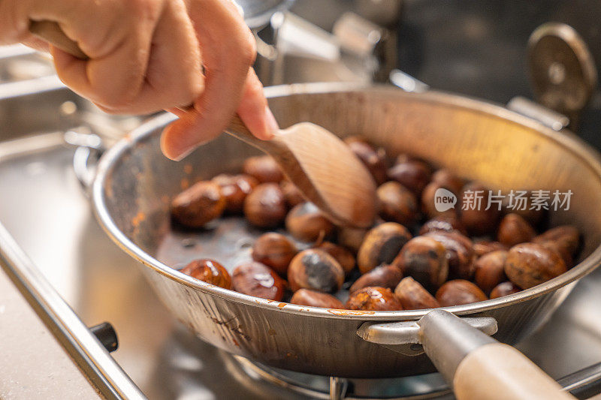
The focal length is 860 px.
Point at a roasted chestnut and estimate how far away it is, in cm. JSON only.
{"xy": [533, 265], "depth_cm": 49.3}
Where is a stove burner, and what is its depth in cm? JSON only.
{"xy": [347, 384], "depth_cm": 47.5}
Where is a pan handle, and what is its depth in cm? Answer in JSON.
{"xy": [469, 356], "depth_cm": 33.7}
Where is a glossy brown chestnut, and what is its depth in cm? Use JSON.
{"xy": [373, 299], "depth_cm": 45.8}
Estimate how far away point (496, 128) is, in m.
0.60
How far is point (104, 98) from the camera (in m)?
0.36
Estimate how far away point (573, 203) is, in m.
0.55
